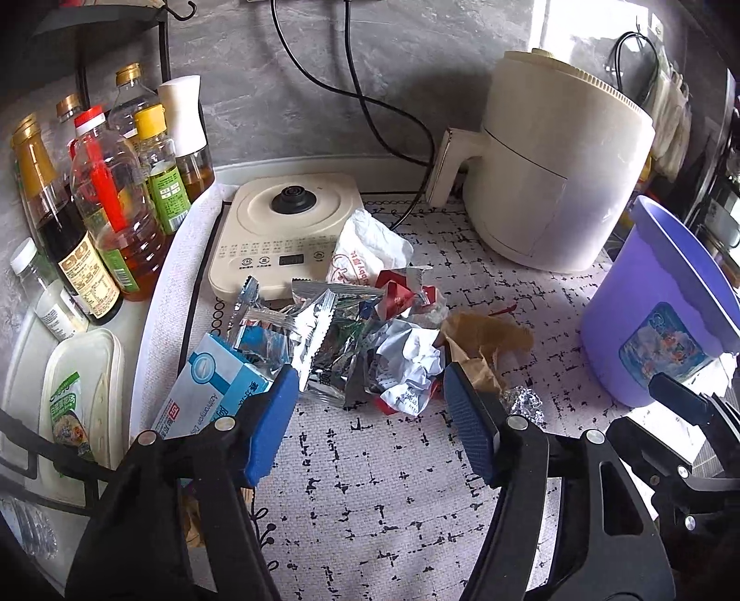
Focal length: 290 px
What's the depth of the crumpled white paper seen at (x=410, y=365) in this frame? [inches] Approx. 6.5 in
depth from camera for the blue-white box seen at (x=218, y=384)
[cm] Approx. 15.9 cm
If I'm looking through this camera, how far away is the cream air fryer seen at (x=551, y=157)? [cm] Approx. 21.7 cm
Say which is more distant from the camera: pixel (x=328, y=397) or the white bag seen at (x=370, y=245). The white bag seen at (x=370, y=245)
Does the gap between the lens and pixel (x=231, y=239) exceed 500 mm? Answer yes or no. No
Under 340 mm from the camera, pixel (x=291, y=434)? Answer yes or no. Yes
